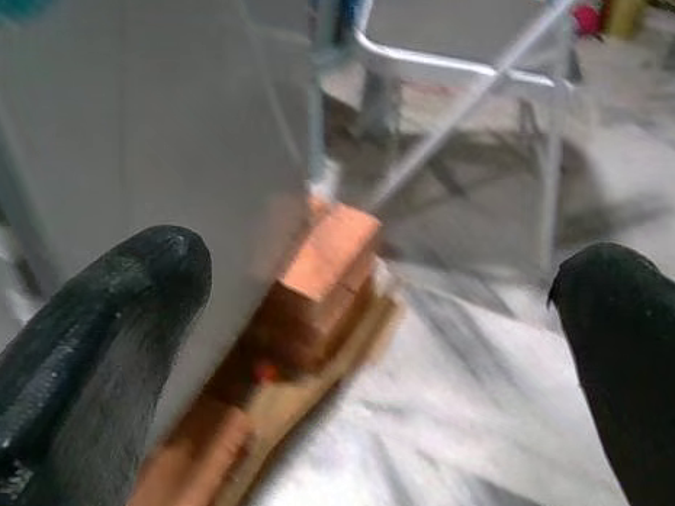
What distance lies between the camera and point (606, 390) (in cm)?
9.1

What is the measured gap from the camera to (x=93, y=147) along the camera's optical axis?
43.0 cm

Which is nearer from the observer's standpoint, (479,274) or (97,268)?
(97,268)

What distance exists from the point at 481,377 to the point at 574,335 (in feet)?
3.098

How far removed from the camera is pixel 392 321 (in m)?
1.077

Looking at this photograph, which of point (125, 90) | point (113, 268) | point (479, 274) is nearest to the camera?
point (113, 268)

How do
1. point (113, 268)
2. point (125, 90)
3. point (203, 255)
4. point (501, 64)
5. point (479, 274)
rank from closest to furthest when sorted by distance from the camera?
point (113, 268)
point (203, 255)
point (125, 90)
point (501, 64)
point (479, 274)

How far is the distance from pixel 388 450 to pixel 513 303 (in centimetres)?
39.2

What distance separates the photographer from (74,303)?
0.070m

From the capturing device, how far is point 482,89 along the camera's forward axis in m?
0.932

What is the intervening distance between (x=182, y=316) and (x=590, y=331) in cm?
6.5

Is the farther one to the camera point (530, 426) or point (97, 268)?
point (530, 426)

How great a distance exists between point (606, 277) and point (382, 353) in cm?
95.1

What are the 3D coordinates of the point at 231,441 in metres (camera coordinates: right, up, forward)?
(-0.149, -0.264, 0.832)

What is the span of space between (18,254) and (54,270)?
0.090 ft

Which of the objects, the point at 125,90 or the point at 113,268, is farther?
the point at 125,90

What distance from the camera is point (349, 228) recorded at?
955 millimetres

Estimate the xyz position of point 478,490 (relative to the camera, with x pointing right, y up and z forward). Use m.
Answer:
(0.205, -0.347, 0.870)

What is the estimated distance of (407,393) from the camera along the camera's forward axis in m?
0.973

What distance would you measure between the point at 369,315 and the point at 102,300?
3.144ft

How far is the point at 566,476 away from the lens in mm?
891

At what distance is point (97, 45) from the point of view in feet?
1.326

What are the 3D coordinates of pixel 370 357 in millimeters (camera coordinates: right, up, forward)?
(57, -178, 1019)
